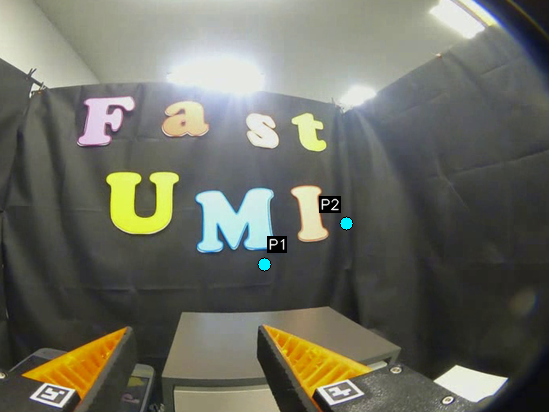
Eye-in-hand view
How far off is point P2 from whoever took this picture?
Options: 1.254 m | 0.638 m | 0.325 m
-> 1.254 m
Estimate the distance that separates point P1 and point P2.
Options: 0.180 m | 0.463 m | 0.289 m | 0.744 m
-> 0.463 m
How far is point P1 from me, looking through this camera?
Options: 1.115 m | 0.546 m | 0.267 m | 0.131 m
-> 1.115 m
